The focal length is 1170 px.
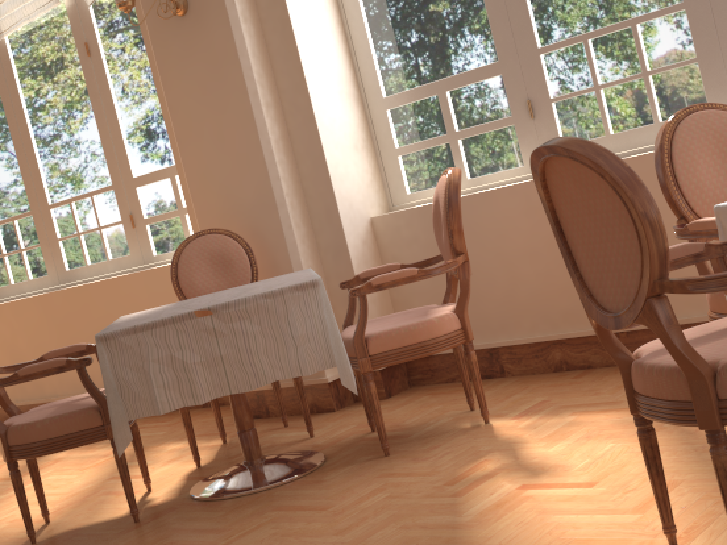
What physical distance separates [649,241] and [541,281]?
2.62 meters

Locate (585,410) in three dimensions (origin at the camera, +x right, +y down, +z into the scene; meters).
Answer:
(0.77, 0.48, 4.07)

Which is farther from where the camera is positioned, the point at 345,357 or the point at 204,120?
the point at 204,120

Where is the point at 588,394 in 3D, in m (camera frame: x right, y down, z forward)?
(0.82, 0.45, 4.31)

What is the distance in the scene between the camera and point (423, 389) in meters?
5.25

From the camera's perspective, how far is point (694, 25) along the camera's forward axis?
4.36m

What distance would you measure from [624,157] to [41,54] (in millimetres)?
3741

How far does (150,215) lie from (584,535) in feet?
13.7

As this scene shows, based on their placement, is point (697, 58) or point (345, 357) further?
point (697, 58)

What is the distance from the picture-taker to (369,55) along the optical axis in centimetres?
531

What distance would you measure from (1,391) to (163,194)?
7.35 feet

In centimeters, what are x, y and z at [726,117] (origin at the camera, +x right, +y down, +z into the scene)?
(107, -46, 349)

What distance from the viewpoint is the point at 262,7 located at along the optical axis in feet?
17.0

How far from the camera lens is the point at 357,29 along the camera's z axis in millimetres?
5323

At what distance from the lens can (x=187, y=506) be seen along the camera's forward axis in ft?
13.5

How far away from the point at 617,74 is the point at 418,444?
166cm

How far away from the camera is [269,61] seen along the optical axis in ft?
17.1

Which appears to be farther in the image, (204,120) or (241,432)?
(204,120)

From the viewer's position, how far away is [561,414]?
4101 millimetres

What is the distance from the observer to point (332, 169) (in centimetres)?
517

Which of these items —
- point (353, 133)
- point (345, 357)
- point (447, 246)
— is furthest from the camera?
point (353, 133)

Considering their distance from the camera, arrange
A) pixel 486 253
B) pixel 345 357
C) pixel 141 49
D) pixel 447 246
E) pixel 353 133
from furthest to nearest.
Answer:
pixel 141 49 > pixel 353 133 > pixel 486 253 > pixel 447 246 > pixel 345 357

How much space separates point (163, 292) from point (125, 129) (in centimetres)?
95
